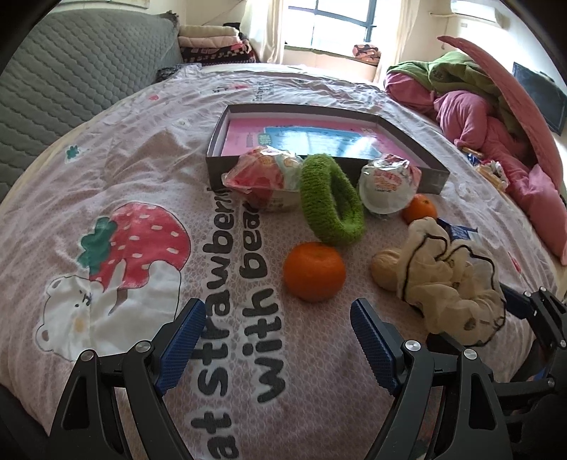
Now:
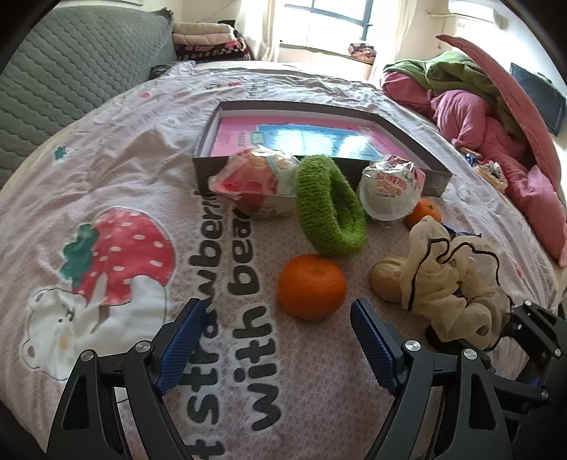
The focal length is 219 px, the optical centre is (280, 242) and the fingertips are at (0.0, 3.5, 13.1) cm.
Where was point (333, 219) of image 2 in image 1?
[333, 209]
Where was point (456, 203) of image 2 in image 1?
[455, 200]
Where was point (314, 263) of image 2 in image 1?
[316, 250]
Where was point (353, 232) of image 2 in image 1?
[352, 223]
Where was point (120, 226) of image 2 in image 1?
[138, 218]
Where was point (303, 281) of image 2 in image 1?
[306, 266]
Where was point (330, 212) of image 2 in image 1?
[330, 203]
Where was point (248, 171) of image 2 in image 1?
[257, 168]
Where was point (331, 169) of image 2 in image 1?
[331, 166]
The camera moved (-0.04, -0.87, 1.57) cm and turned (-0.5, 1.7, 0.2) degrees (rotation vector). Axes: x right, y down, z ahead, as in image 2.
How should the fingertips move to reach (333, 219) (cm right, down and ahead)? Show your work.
In image 1: (333, 209)
Lens distortion: small
Without the rotation = (333, 209) rotated by (0.5, -1.7, -0.2) degrees = (326, 207)
Disparity in y = 207 - 219 = -12 px
Pixels from centre = 207 - 242 = -35 px
Depth = (focal length · move down - pixels from centre · move ahead) / disparity = (219 · (-0.87) - (-35) · 1.57) / (-12) = (-190.53 - (-54.95)) / (-12) = -135.58 / (-12) = 11.3 cm
Right of the camera = (x - centre x) · depth / focal length = (333 - 280) · 11.3 / 219 = 2.7 cm
Down from the camera = (y - centre y) · depth / focal length = (219 - 242) · 11.3 / 219 = -1.2 cm
From the fingertips = (right, down, depth) - fingertips = (2.7, -1.2, 11.3) - (0.0, 3.5, 13.1) = (2.7, -4.7, -1.8) cm
Between the fingers? no
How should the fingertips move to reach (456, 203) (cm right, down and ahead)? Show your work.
In image 1: (455, 200)
Lens distortion: too large to triangulate
Depth ≈ 21.9 cm
Right of the camera ≈ 23.7 cm
Down from the camera ≈ -5.3 cm
From the fingertips = (right, down, depth) - fingertips = (23.7, -5.3, 21.9) - (0.0, 3.5, 13.1) = (23.7, -8.8, 8.8) cm
Between the fingers? no
